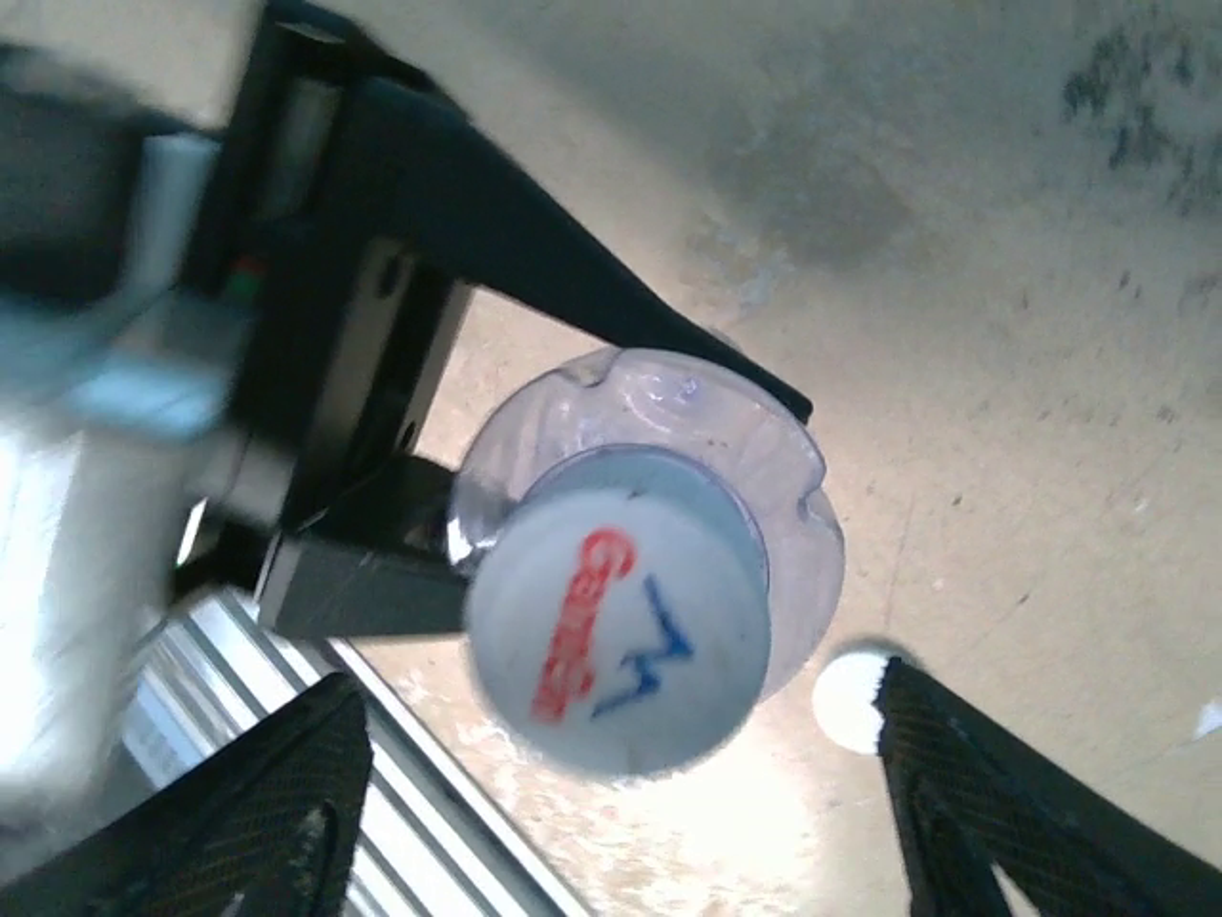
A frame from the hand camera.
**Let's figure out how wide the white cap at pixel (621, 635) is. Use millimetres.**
The white cap at pixel (621, 635): about 31 millimetres.

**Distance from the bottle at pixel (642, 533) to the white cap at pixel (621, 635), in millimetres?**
I get 11 millimetres.

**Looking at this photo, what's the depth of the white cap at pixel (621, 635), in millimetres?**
Its depth is about 74 millimetres.

